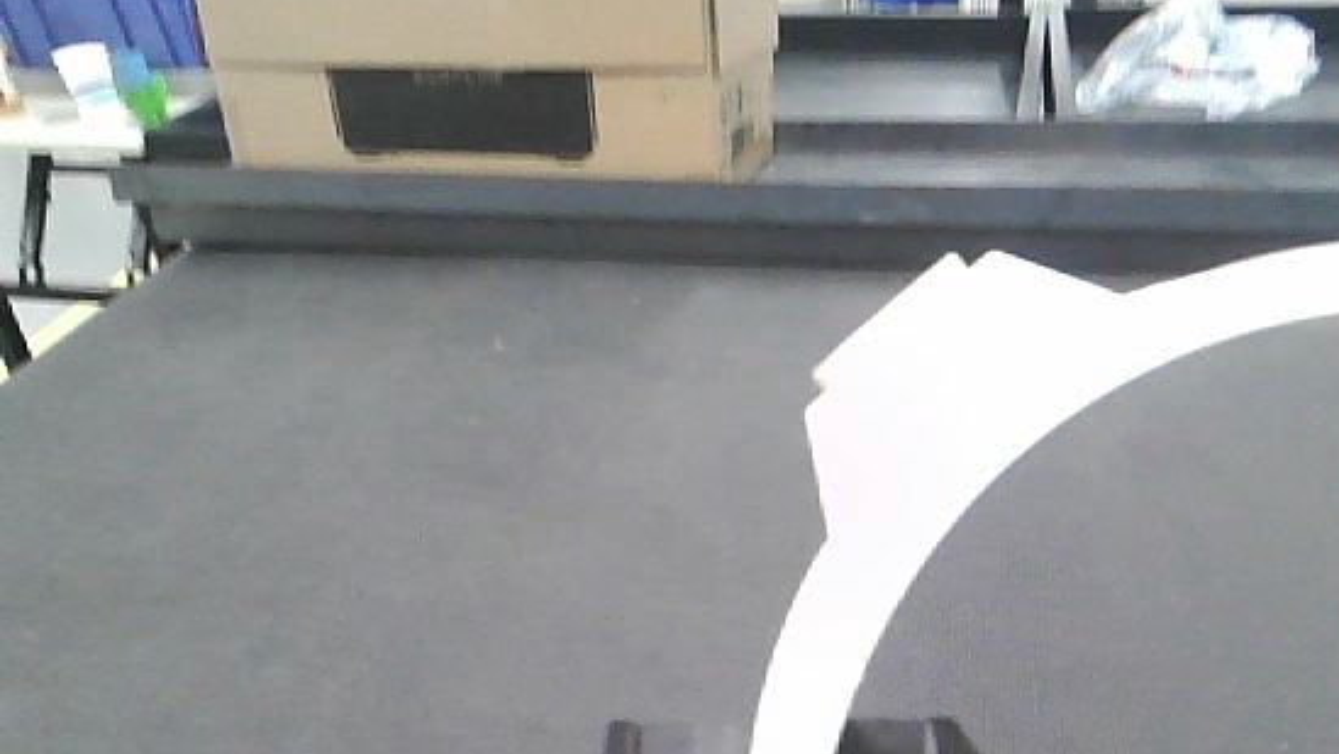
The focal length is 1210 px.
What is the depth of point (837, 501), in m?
0.19
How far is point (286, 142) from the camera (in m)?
1.12
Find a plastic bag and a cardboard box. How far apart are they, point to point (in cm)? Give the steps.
Plastic bag: at (1210, 45), depth ~ 172.8 cm
Cardboard box: at (610, 57), depth ~ 103.6 cm
Difference across the image ~ 79.3 cm
Depth difference = 172.8 - 103.6 = 69.2 cm
Straight-line distance = sqrt(difference across the image**2 + depth difference**2) = sqrt(79.3**2 + 69.2**2) = 105.2 cm
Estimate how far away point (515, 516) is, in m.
0.77
